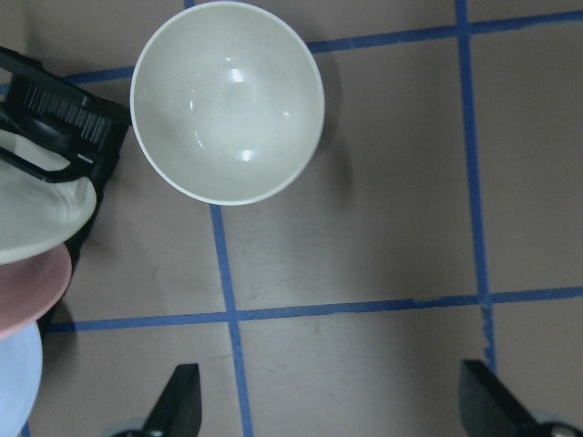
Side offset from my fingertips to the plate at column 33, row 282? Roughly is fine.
left: 9 inches
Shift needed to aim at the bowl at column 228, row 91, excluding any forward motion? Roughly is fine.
left: 3 inches, then up: 6 inches
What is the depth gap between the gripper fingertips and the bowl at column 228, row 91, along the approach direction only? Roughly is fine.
approx. 10 inches
